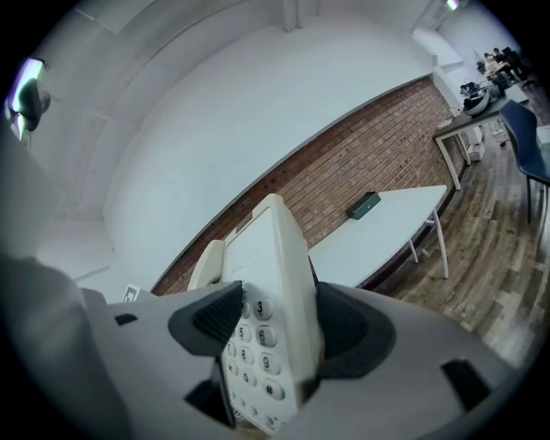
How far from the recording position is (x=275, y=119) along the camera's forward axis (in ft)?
2.667

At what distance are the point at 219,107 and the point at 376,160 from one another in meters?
1.392

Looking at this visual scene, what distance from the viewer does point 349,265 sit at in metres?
0.540

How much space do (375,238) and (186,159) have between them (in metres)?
1.396

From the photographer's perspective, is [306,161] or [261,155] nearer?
[261,155]

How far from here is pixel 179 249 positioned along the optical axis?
1.000 metres

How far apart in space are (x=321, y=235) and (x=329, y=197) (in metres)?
0.317

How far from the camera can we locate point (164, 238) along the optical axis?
3.255 feet

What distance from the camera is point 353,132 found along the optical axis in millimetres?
900

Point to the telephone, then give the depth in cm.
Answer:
(270,326), 7.1 cm

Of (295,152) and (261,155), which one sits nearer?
(261,155)

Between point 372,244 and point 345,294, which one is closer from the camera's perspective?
point 345,294

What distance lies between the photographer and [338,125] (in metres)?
0.906

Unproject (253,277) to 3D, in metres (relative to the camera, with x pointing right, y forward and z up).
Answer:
(-0.019, 0.099, -0.046)

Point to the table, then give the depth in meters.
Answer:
(378, 237), 0.538 meters

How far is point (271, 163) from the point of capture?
860 millimetres

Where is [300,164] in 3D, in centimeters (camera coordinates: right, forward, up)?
(18.7, 98.0, 44.2)

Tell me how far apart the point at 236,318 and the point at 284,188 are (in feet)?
3.237

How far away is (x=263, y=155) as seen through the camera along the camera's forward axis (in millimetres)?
855
